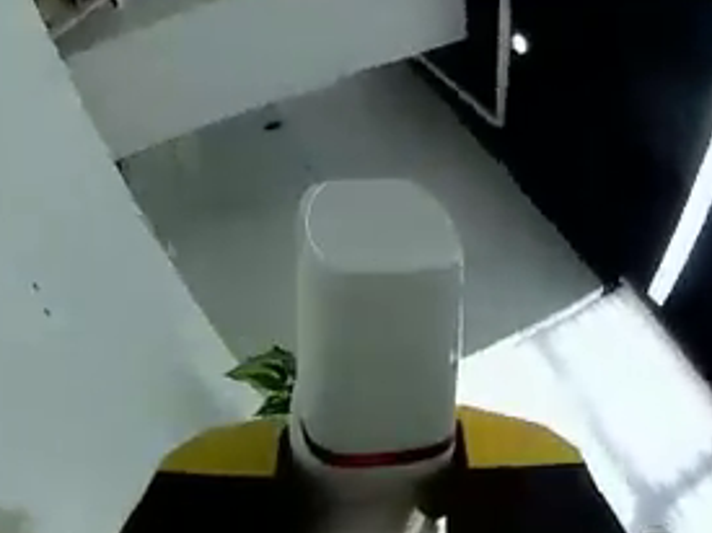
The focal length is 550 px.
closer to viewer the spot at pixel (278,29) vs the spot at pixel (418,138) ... the spot at pixel (278,29)
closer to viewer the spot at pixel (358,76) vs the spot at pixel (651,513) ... the spot at pixel (651,513)
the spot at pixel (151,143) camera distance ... 282 cm
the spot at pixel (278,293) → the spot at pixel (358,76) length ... 190 cm
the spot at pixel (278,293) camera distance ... 301 cm
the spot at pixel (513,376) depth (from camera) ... 263 cm
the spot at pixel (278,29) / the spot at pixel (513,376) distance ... 213 cm
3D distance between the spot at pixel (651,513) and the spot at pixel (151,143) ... 320 cm
